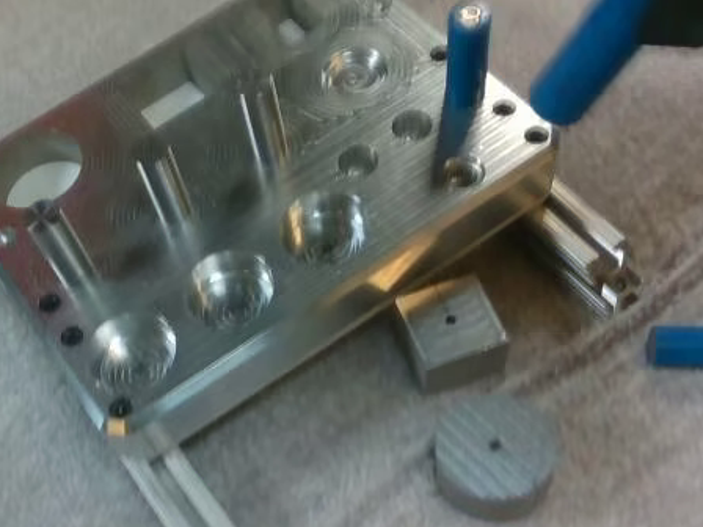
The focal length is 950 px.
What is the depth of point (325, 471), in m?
0.438
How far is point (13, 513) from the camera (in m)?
0.454
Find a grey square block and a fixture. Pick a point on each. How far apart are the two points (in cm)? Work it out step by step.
Grey square block: pixel (452, 330), depth ≈ 42.8 cm
Fixture: pixel (261, 229), depth ≈ 43.6 cm
Gap across the image ≈ 9.7 cm
Depth gap = 43.6 − 42.8 = 0.8 cm
Total distance = √(gap across the image² + depth gap²) = √(9.7² + 0.8²) = 9.7 cm
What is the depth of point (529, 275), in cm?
46.7
